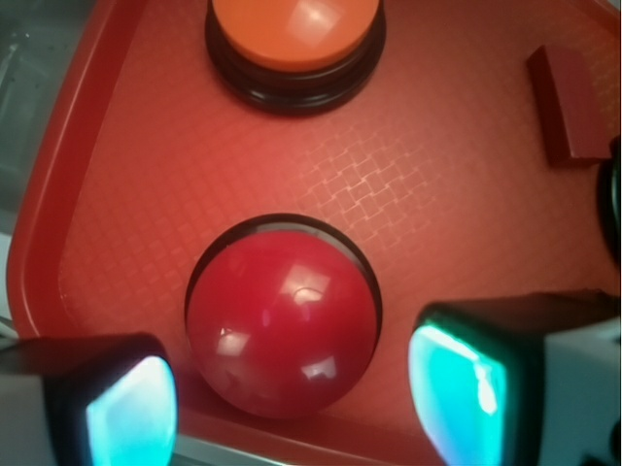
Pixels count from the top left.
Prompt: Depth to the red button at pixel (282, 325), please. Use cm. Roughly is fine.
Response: 10 centimeters.

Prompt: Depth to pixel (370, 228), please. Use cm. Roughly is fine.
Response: 15 centimeters.

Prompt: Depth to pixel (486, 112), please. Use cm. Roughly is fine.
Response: 15 centimeters.

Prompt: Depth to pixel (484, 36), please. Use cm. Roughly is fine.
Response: 16 centimeters.

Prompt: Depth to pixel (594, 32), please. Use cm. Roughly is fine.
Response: 16 centimeters.

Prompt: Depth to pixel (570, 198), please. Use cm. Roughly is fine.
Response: 15 centimeters.

